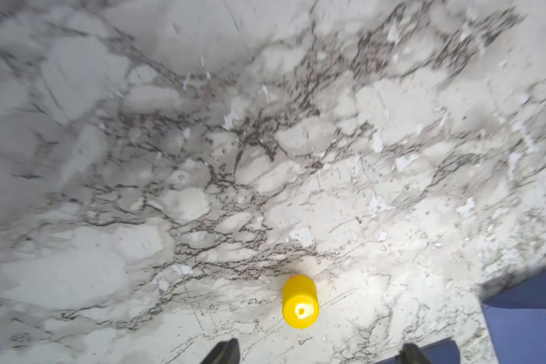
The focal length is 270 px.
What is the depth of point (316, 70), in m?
0.179
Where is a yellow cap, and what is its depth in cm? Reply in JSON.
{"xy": [300, 298], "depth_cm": 17.9}
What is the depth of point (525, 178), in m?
0.204
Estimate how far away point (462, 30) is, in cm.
18.2
